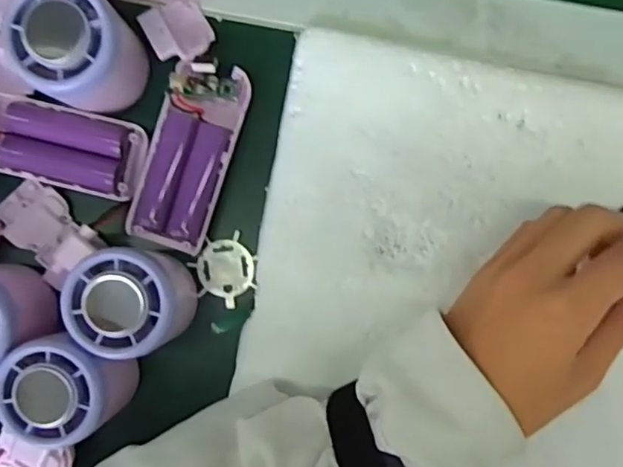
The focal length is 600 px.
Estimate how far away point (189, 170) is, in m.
0.32
